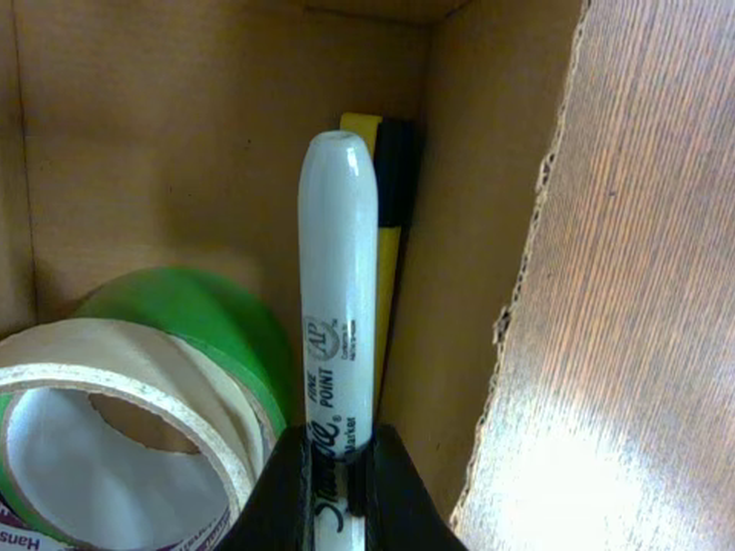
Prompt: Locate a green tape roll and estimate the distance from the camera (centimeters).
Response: (201, 320), 14.3 centimetres

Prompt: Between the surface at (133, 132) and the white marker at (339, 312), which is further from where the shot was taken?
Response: surface at (133, 132)

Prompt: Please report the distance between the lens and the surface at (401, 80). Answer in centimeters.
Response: 16.7

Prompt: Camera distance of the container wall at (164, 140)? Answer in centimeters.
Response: 16.5

